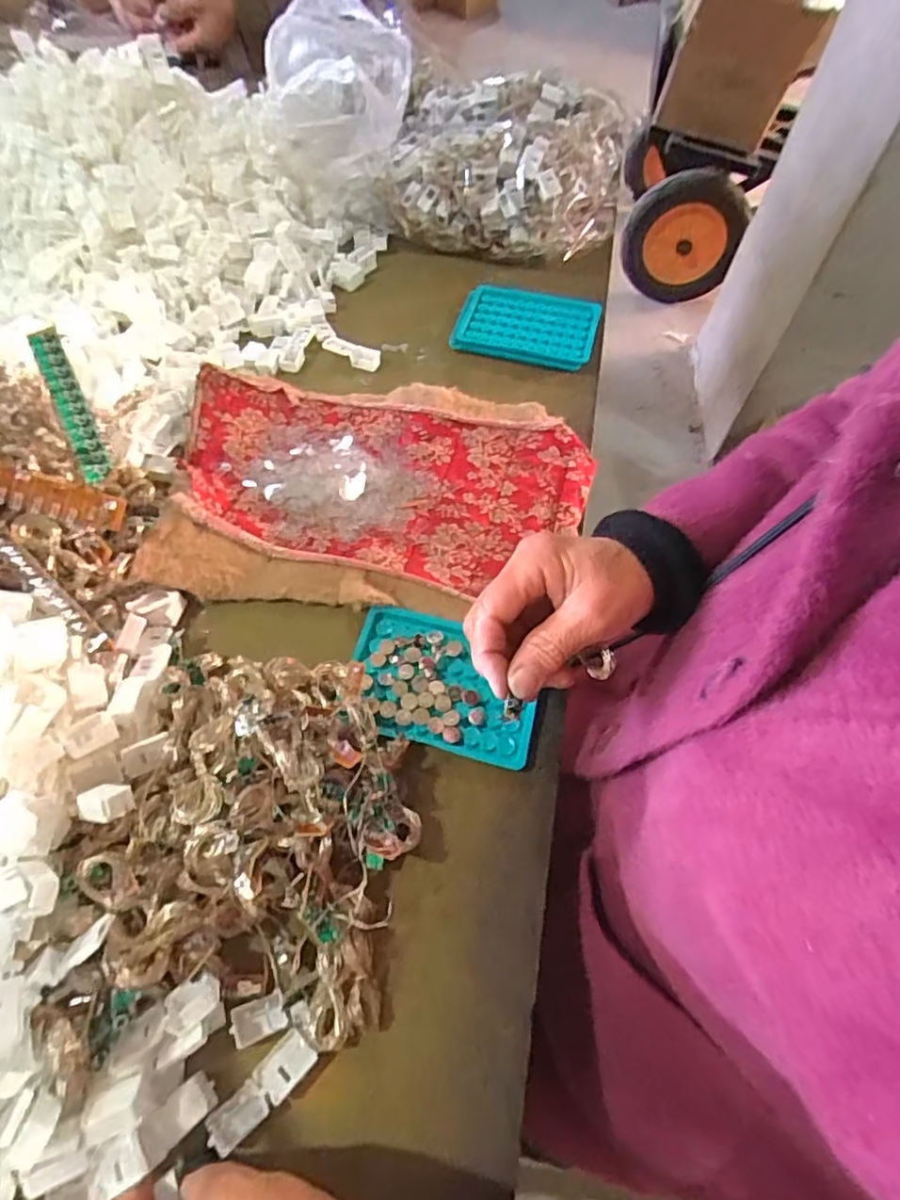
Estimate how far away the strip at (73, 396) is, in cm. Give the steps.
Edge pixels: (40, 330), (101, 483)
Physical size ~ 11.8 cm
Apparent size = sqrt((101 - 40)**2 + (483 - 330)**2) = 165 px
Focal length ~ 610 px
Distance = focal length * physical size / apparent size = 610 * 11.8 / 165 = 43.6 cm
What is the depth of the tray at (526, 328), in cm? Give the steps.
Edge pixels: (458, 314), (595, 342)
Physical size ~ 14.1 cm
Apparent size = sqrt((595 - 458)**2 + (342 - 314)**2) = 140 px
Distance = focal length * physical size / apparent size = 610 * 14.1 / 140 = 61.4 cm
